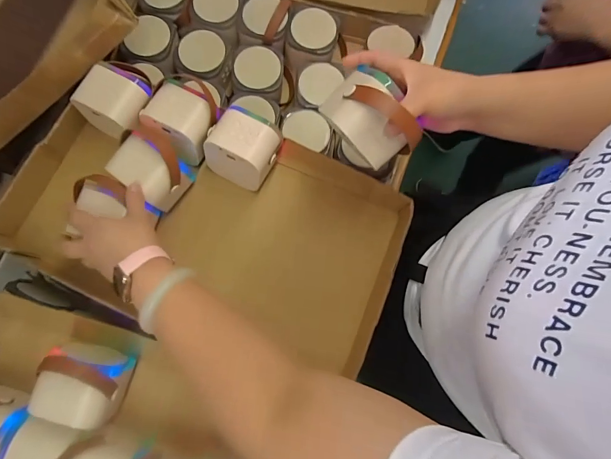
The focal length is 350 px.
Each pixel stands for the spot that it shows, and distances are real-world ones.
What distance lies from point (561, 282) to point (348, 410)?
0.172 metres

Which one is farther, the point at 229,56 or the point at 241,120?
the point at 229,56

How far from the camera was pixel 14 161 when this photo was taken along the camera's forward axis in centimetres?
51.5

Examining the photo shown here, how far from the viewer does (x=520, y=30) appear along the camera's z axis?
5.437ft

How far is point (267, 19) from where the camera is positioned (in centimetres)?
58.8

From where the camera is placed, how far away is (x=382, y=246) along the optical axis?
52.2cm

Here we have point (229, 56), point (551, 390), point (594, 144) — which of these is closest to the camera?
point (551, 390)

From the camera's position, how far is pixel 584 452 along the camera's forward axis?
0.160m

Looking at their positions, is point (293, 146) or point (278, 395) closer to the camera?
point (278, 395)

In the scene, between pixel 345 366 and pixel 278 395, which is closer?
pixel 278 395

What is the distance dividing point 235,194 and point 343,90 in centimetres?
22.4

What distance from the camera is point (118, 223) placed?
0.377 metres

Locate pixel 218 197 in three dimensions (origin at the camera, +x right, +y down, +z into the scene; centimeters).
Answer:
(-13.3, -4.9, 50.9)

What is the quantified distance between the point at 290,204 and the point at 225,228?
0.105 meters

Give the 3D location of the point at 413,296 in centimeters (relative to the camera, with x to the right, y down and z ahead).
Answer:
(13.6, 8.6, 45.7)

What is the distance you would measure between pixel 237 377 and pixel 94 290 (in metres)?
0.335

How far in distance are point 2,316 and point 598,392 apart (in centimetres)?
61.3

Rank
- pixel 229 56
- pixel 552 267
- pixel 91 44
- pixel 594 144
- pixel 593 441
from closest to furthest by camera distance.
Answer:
pixel 593 441 → pixel 552 267 → pixel 594 144 → pixel 91 44 → pixel 229 56

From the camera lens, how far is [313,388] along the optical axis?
0.291m

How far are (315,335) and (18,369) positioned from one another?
0.401 m

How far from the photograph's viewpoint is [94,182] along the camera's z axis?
404 millimetres

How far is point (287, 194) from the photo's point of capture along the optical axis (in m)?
0.531

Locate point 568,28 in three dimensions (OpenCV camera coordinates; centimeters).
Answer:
(41.7, -32.0, 59.2)
